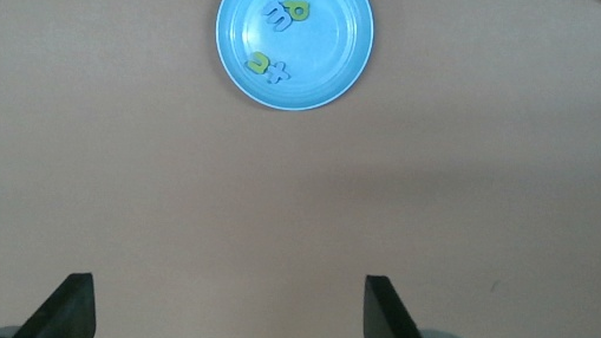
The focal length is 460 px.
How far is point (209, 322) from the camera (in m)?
0.66
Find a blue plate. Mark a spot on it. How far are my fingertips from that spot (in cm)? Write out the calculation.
Where the fingertips would meet: at (228, 301), depth ≈ 16.4 cm
Blue plate: at (294, 17), depth ≈ 59.3 cm
Ahead = object depth - fingertip depth = 59.3 - 16.4 = 42.9 cm
Right of the fingertips ≈ 5.8 cm
Down from the fingertips ≈ -20.6 cm
Distance = sqrt(ahead^2 + right^2 + down^2) = sqrt(42.9^2 + 5.8^2 + (-20.6)^2) = 47.9 cm
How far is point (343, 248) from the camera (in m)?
0.64
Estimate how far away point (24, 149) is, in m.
0.63
